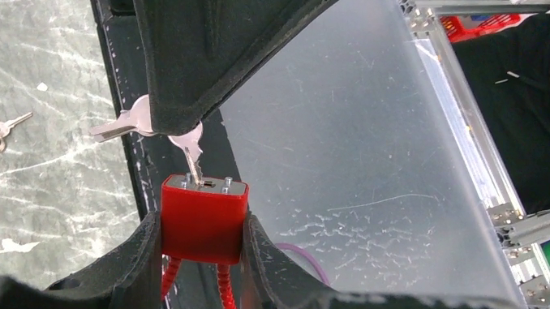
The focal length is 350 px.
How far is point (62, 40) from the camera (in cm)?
41.4
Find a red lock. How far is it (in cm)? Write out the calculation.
Location: (203, 208)
Opposite edges: (199, 261), (206, 178)
Size in pixels = √((206 − 199)² + (261 − 178)²) = 83 px
Physical size ≈ 3.3 cm
Distance from the camera = focal length × physical size / size in pixels = 350 × 3.3 / 83 = 13.9 cm
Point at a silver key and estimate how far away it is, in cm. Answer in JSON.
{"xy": [134, 121], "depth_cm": 14.4}
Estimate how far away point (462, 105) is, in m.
0.592
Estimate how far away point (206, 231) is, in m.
0.134
